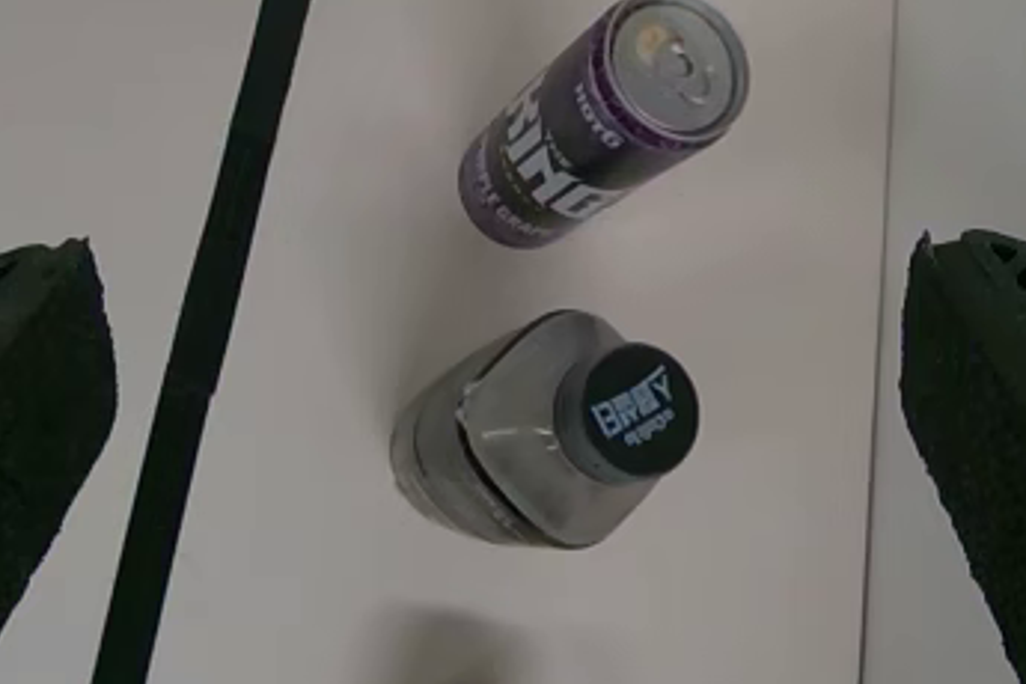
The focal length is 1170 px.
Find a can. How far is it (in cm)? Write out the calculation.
Pixel: (643, 90)
Endpoints: (549, 67), (650, 177)
Apparent span = sqrt((650 - 549)^2 + (177 - 67)^2) = 149 px
True span ≈ 5.2 cm
Depth = focal length * true span / apparent span = 1170 * 5.2 / 149 = 40.8 cm
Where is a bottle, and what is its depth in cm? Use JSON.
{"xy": [539, 441], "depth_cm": 35.0}
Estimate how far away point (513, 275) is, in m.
0.507
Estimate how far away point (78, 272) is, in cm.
10.7
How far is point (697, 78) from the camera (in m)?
0.390
